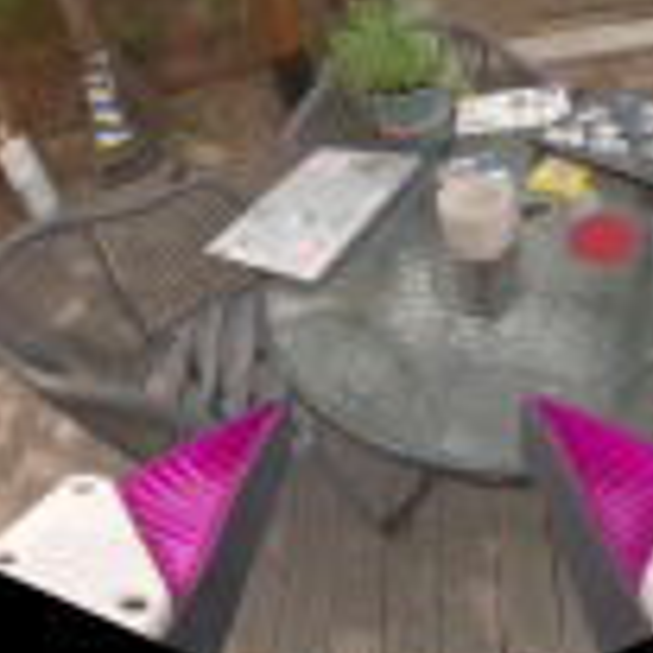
Prompt: Compared with point [351, 320], is point [478, 34] closer to the camera? (yes/no)
Response: no

Prompt: Compute the norm of the vector from point [440, 326] to point [618, 53]. [mm]
Response: 1718 mm

Prompt: Which is nearer in depth, point [34, 110] or point [618, 53]?
Response: point [618, 53]

Prompt: depth from camera for point [491, 263]
[mm]
Response: 649 mm

